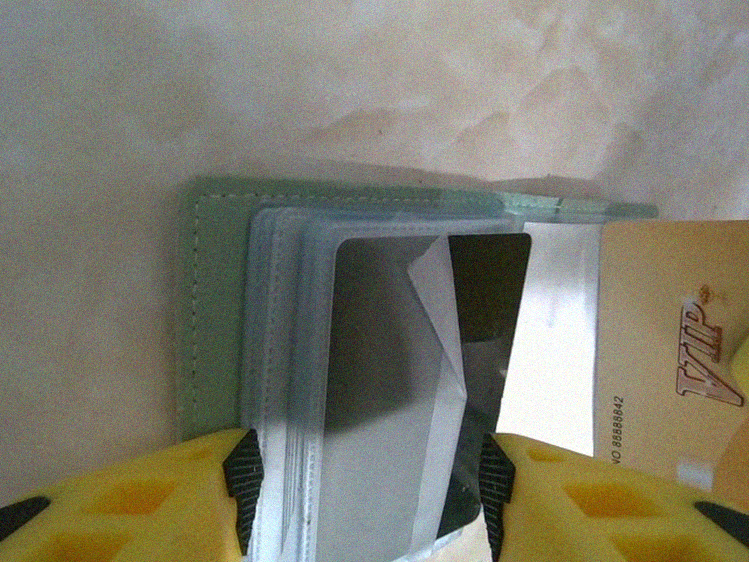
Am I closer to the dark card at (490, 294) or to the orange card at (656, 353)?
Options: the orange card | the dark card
the dark card
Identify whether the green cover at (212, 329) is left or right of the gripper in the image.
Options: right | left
left
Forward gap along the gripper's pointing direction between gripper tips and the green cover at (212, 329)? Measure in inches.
0.3 in.
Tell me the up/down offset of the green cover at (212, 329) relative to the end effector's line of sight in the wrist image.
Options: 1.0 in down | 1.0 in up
1.0 in up
